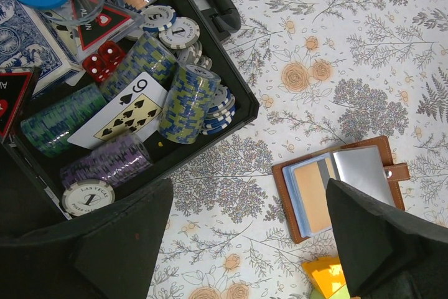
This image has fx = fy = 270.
the thin card at (102, 128) separation from fingertips = 16.1 cm.
